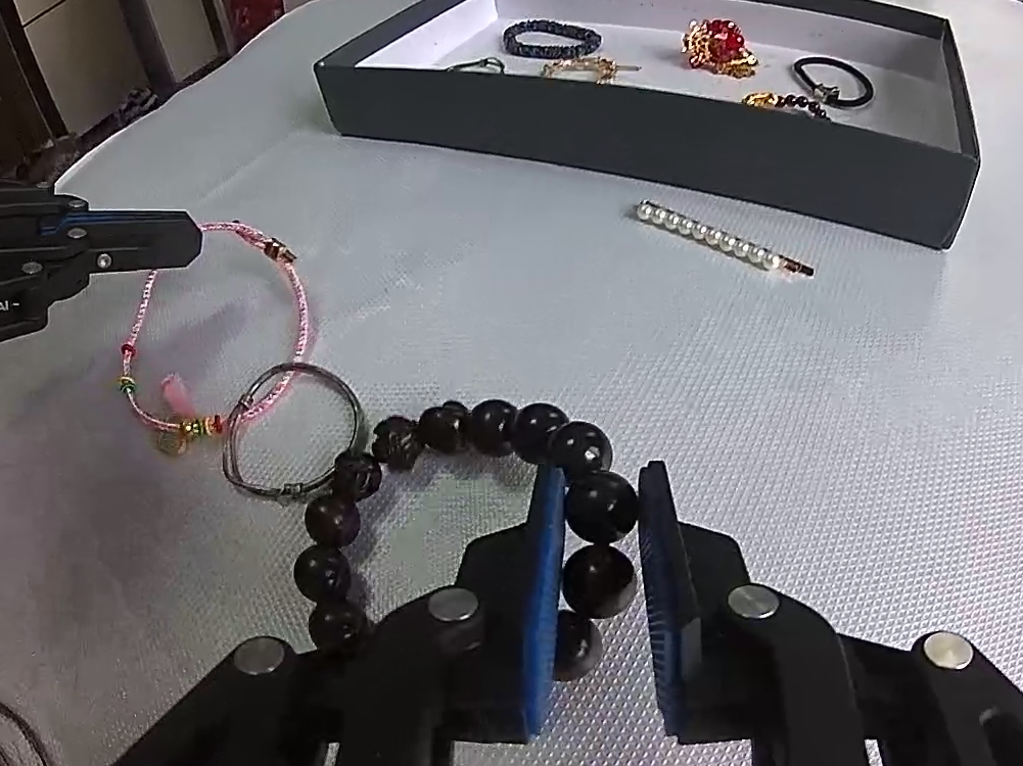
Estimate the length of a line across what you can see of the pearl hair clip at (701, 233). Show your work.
Real size ≈ 6.6 cm
Endpoints: (636, 208), (810, 276)
Apparent size = √((810 − 636)² + (276 − 208)²) = 187 px
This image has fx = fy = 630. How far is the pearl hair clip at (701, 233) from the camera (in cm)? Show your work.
Depth = focal length × real size ÷ apparent size = 630 × 6.6 ÷ 187 = 22.2 cm
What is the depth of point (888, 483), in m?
0.147
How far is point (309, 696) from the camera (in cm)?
6.0
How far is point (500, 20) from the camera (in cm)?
38.5
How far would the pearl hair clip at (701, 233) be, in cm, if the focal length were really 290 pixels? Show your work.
Depth = focal length × real size ÷ apparent size = 290 × 6.6 ÷ 187 = 10.2 cm
